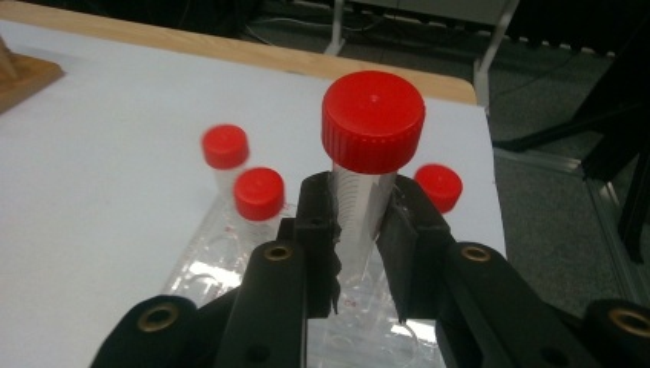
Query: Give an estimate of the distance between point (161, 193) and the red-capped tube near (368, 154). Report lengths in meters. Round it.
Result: 0.28 meters.
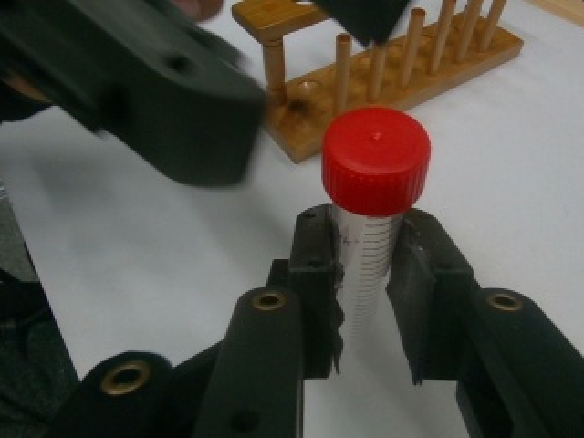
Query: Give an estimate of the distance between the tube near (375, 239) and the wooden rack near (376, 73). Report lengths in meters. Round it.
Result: 0.22 meters.
